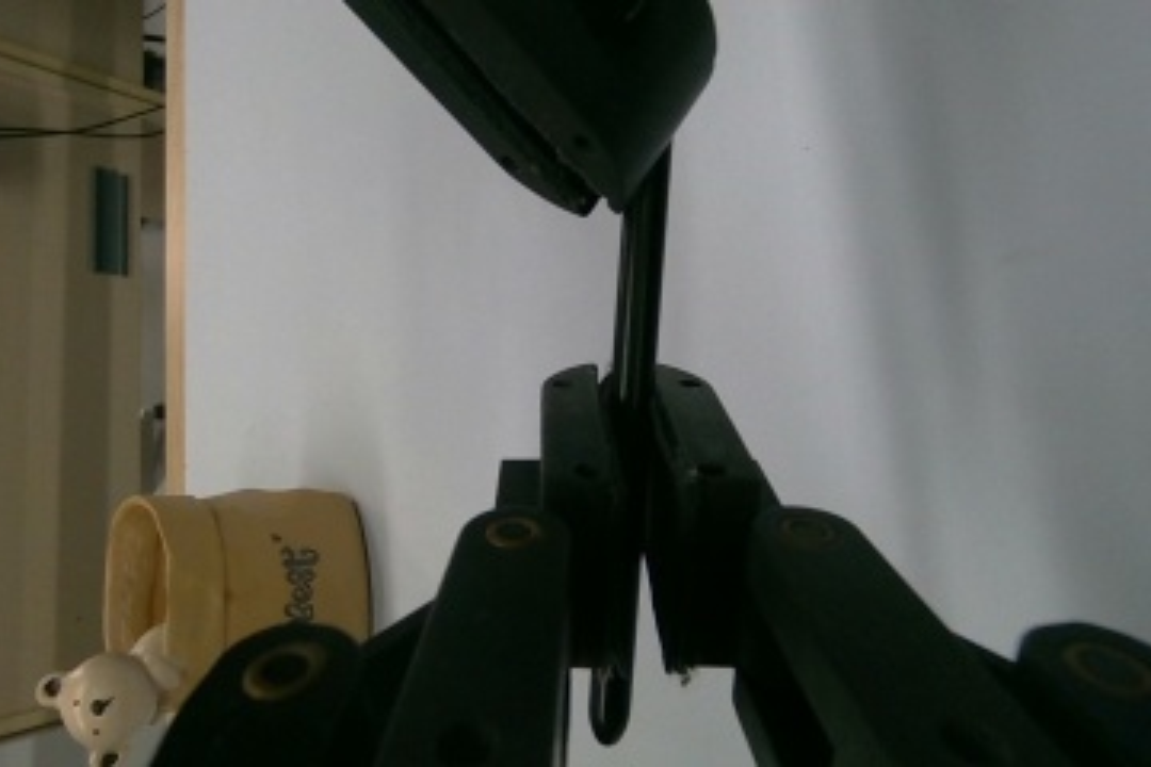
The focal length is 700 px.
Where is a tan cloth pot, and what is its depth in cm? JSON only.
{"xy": [238, 564], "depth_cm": 24.3}
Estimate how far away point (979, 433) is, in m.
0.137
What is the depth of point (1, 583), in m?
1.150
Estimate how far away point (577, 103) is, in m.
0.074
